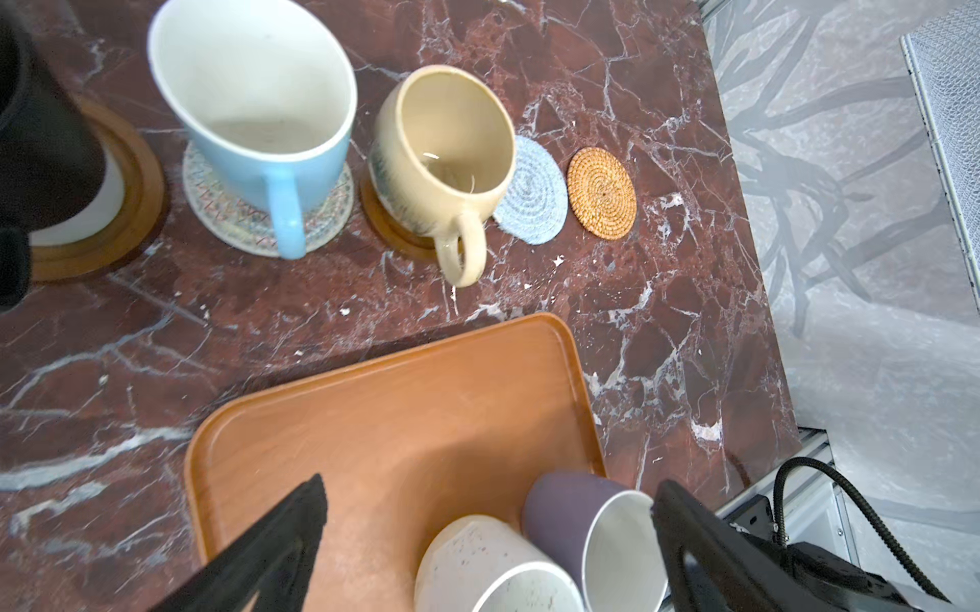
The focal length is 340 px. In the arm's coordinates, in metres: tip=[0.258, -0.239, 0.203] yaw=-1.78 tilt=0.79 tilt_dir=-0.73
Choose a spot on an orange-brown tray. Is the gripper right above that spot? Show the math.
Orange-brown tray: pixel (430, 432)
Spot straight below the gripper: (372, 425)
Gap right in the image: about 0.046 m
Gap up in the image: about -0.008 m
Image right, in the arm's axes = (cos(yaw), sin(yaw)) = (cos(-1.78), sin(-1.78)) = (-0.208, -0.978)
Image up, in the arm's axes = (-sin(yaw), cos(yaw)) = (0.978, -0.208)
Move = gap right * image right + gap up * image up = 0.046 * (-0.208, -0.978) + (-0.008) * (0.978, -0.208) = (-0.017, -0.043) m
Goal = tip + move = (0.258, -0.239) + (-0.017, -0.043) = (0.241, -0.282) m
Length of the move = sqrt((-0.017)^2 + (-0.043)^2) = 0.046 m
Lined up (within 0.02 m)? 0.046 >= 0.02, so no
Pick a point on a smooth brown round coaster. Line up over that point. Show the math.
Smooth brown round coaster: pixel (127, 234)
Spot straight below the gripper: (372, 425)
Gap right in the image: about -0.151 m
Gap up in the image: about 0.114 m
Image right, in the arm's axes = (cos(yaw), sin(yaw)) = (cos(-1.78), sin(-1.78)) = (-0.208, -0.978)
Image up, in the arm's axes = (-sin(yaw), cos(yaw)) = (0.978, -0.208)
Move = gap right * image right + gap up * image up = -0.151 * (-0.208, -0.978) + 0.114 * (0.978, -0.208) = (0.143, 0.124) m
Goal = tip + move = (0.258, -0.239) + (0.143, 0.124) = (0.401, -0.115) m
Length of the move = sqrt(0.143^2 + 0.124^2) = 0.189 m
Lined up to begin with (within 0.02 m)? 0.189 >= 0.02, so no
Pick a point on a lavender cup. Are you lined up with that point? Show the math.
Lavender cup: pixel (587, 521)
Spot straight below the gripper: (372, 425)
Gap right in the image: about 0.133 m
Gap up in the image: about -0.059 m
Image right, in the arm's axes = (cos(yaw), sin(yaw)) = (cos(-1.78), sin(-1.78)) = (-0.208, -0.978)
Image up, in the arm's axes = (-sin(yaw), cos(yaw)) = (0.978, -0.208)
Move = gap right * image right + gap up * image up = 0.133 * (-0.208, -0.978) + (-0.059) * (0.978, -0.208) = (-0.085, -0.118) m
Goal = tip + move = (0.258, -0.239) + (-0.085, -0.118) = (0.173, -0.357) m
Length of the move = sqrt((-0.085)^2 + (-0.118)^2) = 0.145 m
Lined up (within 0.02 m)? 0.145 >= 0.02, so no
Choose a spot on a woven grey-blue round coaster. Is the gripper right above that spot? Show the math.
Woven grey-blue round coaster: pixel (532, 209)
Spot straight below the gripper: (372, 425)
Gap right in the image: about 0.146 m
Gap up in the image: about 0.193 m
Image right, in the arm's axes = (cos(yaw), sin(yaw)) = (cos(-1.78), sin(-1.78)) = (-0.208, -0.978)
Image up, in the arm's axes = (-sin(yaw), cos(yaw)) = (0.978, -0.208)
Move = gap right * image right + gap up * image up = 0.146 * (-0.208, -0.978) + 0.193 * (0.978, -0.208) = (0.158, -0.183) m
Goal = tip + move = (0.258, -0.239) + (0.158, -0.183) = (0.416, -0.422) m
Length of the move = sqrt(0.158^2 + (-0.183)^2) = 0.242 m
Lined up (within 0.02 m)? 0.242 >= 0.02, so no
